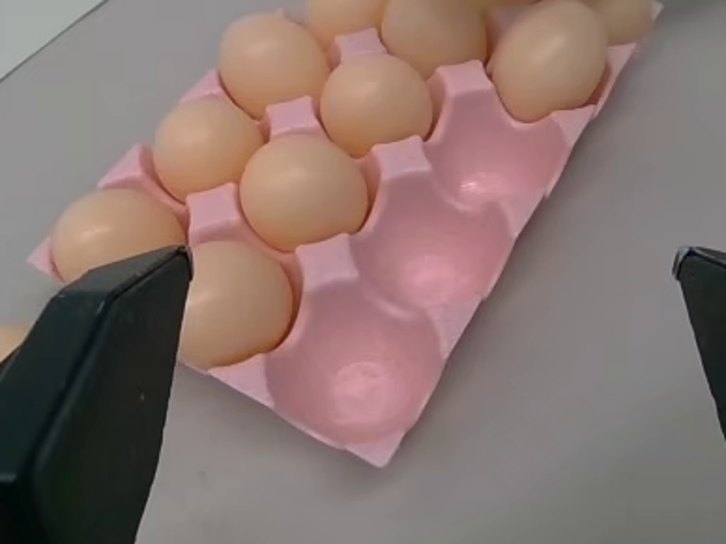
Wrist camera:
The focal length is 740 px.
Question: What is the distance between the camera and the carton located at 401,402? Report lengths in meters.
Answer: 0.211

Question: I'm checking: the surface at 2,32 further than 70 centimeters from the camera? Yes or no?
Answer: No.

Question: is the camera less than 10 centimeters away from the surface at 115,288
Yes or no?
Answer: Yes.

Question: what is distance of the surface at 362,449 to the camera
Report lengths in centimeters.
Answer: 19.1

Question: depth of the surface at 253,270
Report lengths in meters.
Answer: 0.215

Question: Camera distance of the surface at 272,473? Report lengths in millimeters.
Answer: 215

